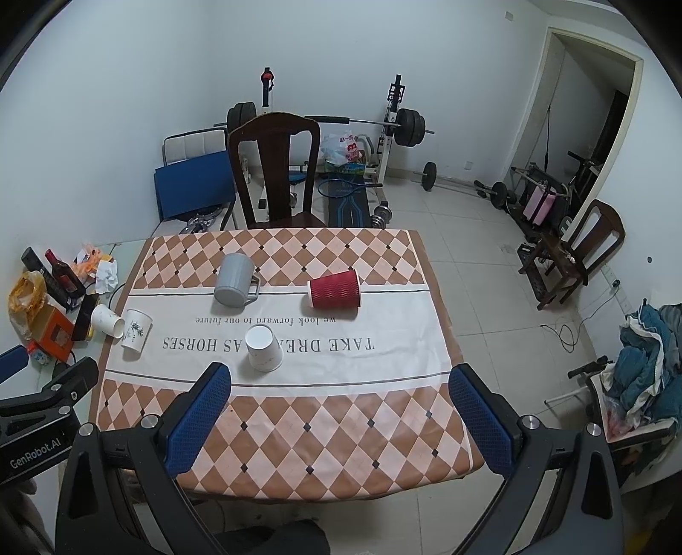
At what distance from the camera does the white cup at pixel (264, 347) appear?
From the lens, the white cup at pixel (264, 347) is about 45.7 cm away.
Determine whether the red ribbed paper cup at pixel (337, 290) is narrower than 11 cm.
yes
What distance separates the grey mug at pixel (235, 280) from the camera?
Looking through the camera, the grey mug at pixel (235, 280) is about 56.0 cm away.
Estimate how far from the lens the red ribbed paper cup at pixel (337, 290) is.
From the viewpoint of this photo, the red ribbed paper cup at pixel (337, 290) is 57.4 cm away.
